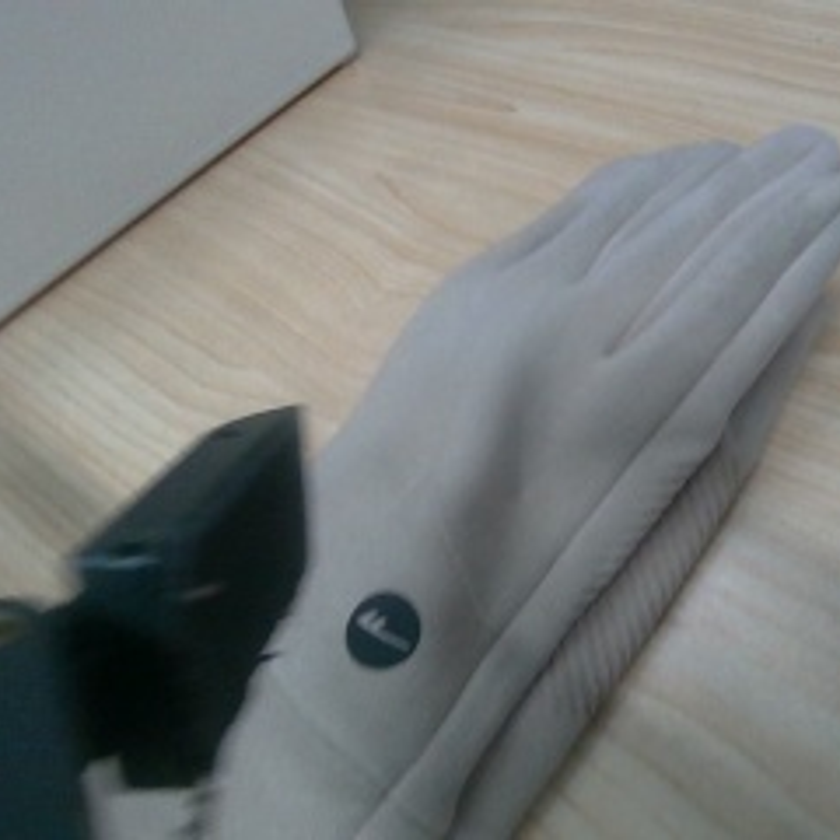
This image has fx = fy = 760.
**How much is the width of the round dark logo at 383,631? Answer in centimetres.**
~1.4 centimetres

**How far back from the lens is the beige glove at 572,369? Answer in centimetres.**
~17.0 centimetres

